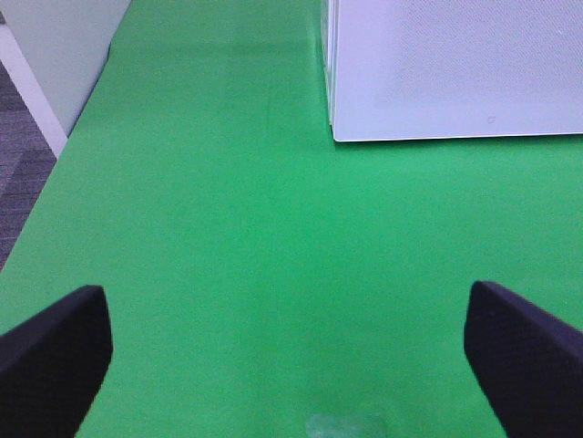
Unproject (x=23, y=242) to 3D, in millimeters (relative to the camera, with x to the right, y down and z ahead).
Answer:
(-272, 44, 464)

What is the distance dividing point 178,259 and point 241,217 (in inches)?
2.94

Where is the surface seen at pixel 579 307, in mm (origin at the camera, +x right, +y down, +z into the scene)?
(233, 87, 364)

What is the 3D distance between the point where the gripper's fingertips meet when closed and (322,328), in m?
0.26

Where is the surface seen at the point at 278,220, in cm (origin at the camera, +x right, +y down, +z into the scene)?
(-1.2, 2.1, 45.2)

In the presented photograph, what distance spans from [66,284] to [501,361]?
41.2cm

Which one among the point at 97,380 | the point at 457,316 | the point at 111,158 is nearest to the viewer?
the point at 97,380

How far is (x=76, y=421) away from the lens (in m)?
0.10

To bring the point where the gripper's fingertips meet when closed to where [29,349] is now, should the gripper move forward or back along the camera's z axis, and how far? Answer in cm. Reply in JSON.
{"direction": "back", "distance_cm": 3.5}

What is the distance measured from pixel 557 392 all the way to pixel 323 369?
0.28 m

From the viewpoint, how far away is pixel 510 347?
0.10m

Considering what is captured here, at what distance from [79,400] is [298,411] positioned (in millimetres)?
256

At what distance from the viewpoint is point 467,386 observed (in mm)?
331

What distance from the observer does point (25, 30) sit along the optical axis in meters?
0.57

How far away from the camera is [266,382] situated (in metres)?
0.34

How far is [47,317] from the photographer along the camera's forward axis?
0.10 m

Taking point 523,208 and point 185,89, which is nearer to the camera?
point 523,208

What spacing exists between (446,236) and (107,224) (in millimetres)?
339

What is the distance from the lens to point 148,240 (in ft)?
1.48

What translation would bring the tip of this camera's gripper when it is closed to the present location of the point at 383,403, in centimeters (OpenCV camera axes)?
(6.7, 11.6, 20.7)

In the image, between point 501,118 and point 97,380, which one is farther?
point 501,118

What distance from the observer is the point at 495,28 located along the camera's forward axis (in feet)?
1.36

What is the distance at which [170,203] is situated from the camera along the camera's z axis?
18.97 inches

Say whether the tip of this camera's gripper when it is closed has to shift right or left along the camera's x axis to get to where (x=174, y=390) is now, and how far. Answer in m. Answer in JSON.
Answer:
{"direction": "left", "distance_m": 0.089}

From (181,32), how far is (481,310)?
0.73m

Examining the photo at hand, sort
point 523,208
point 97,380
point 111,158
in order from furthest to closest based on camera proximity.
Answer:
point 111,158, point 523,208, point 97,380
